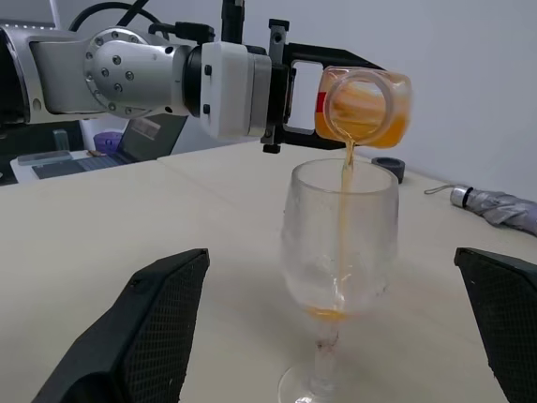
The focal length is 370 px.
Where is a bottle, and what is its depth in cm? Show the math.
Location: (363, 103)
Endpoints: (317, 98), (408, 113)
Span in the image = √((408 − 317)² + (113 − 98)²) = 92 px
True span ≈ 4.6 cm
Distance from the camera = focal length × true span / span in the image = 370 × 4.6 / 92 = 18.5 cm
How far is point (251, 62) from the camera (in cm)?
20.0
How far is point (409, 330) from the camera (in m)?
0.332
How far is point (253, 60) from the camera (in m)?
0.201
